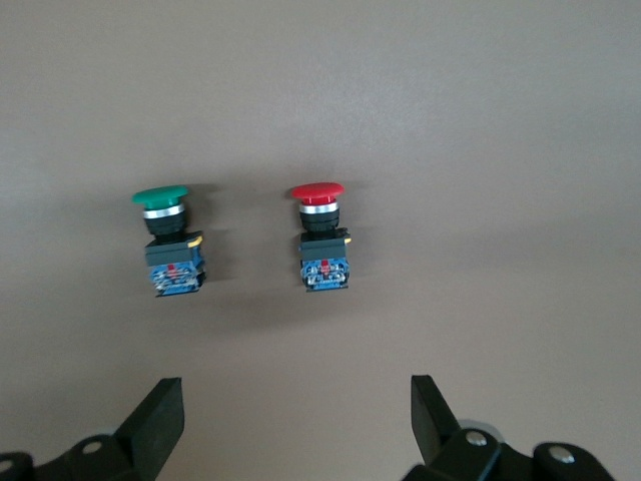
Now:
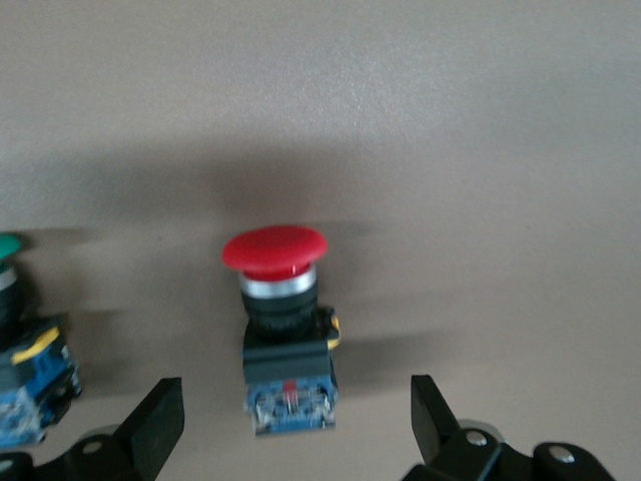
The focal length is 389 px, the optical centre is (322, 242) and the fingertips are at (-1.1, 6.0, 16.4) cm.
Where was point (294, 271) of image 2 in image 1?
[329, 199]
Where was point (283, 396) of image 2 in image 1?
[321, 268]
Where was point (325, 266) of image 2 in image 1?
[342, 205]
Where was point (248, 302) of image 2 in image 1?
[303, 217]
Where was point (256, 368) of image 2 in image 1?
[307, 252]
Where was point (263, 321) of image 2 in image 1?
[311, 227]
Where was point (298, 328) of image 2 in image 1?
[329, 231]
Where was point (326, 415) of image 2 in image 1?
[343, 280]
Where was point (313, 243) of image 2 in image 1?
[338, 187]
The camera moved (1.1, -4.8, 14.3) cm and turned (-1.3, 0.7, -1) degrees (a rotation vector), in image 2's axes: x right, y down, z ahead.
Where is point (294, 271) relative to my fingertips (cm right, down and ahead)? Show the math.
In image 1: (329, 199)
Lens distortion: small
Corrected for the turn = (329, 199) rotated by (1.3, -0.7, 1) degrees = (325, 190)
Shift in y = 190 - 271 = -81 px
Pixels from centre = 190 - 242 = -52 px
Depth = (focal length · move down - pixels from centre · move ahead) / shift = (389 · (-4.8) - (-52) · 14.3) / (-81) = (-1867.2 - (-743.6)) / (-81) = -1123.6 / (-81) = 13.9 cm
Right of the camera = (x - centre x) · depth / focal length = (294 - 322) · 13.9 / 389 = -1.0 cm
Down from the camera = (y - centre y) · depth / focal length = (271 - 242) · 13.9 / 389 = 1.0 cm
Offset = (right, down, depth) - fingertips = (-1.0, 1.0, 13.9) - (-1.1, 6.0, 16.4) = (0.1, -5.0, -2.5) cm
Between the fingers? no
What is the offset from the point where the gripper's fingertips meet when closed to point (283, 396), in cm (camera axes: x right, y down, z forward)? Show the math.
In image 1: (321, 268)
Lens distortion: small
Corrected for the turn = (321, 268) rotated by (1.3, -0.7, 1) degrees = (316, 259)
Shift in y = 259 - 396 = -137 px
Pixels from centre = 259 - 242 = 17 px
Depth = (focal length · move down - pixels from centre · move ahead) / shift = (389 · (-4.8) - 17 · 14.3) / (-137) = (-1867.2 - 243.1) / (-137) = -2110.3 / (-137) = 15.4 cm
Right of the camera = (x - centre x) · depth / focal length = (283 - 322) · 15.4 / 389 = -1.5 cm
Down from the camera = (y - centre y) · depth / focal length = (396 - 242) · 15.4 / 389 = 6.1 cm
Offset = (right, down, depth) - fingertips = (-1.5, 6.1, 15.4) - (-1.1, 6.0, 16.4) = (-0.4, 0.1, -1.0) cm
Between the fingers? yes
